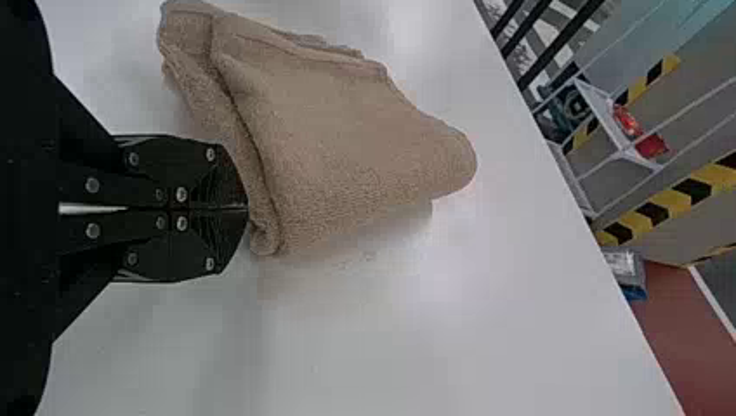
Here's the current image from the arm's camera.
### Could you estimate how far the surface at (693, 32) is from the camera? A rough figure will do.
1852 mm

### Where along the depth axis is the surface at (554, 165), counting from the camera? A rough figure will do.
480 mm

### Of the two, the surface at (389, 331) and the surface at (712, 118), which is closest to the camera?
the surface at (389, 331)

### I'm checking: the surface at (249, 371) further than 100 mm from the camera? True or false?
true

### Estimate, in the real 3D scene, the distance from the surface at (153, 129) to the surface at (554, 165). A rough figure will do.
443 mm

